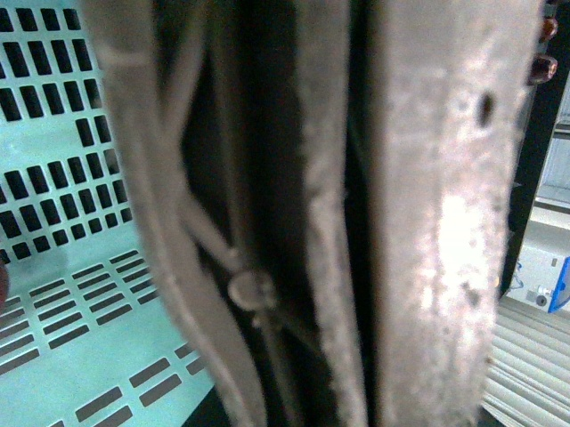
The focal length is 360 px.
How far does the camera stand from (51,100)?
248 millimetres

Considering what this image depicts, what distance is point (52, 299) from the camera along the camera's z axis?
0.257 metres

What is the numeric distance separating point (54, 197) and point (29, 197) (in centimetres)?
1.6

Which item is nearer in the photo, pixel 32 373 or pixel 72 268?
pixel 32 373

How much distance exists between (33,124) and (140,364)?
0.179 meters

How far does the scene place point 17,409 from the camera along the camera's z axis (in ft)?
0.604

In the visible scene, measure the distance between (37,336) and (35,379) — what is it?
0.034m

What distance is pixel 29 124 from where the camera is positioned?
243mm

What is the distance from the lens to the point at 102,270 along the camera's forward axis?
0.286m

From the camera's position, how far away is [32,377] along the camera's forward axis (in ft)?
0.658

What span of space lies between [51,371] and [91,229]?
119 mm

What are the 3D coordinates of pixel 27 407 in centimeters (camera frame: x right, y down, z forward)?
(-13.5, 10.0, 18.6)

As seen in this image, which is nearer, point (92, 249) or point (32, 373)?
point (32, 373)

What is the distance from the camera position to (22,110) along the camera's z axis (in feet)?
0.785

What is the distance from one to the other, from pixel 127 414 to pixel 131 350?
0.134 ft

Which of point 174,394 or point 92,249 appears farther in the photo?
point 92,249

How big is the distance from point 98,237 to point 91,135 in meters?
0.083

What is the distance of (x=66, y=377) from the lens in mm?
202

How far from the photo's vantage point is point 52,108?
25.0cm

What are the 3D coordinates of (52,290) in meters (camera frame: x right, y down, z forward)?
(-0.175, 0.055, 0.266)

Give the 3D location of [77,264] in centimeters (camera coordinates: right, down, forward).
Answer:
(-16.7, 3.8, 28.7)
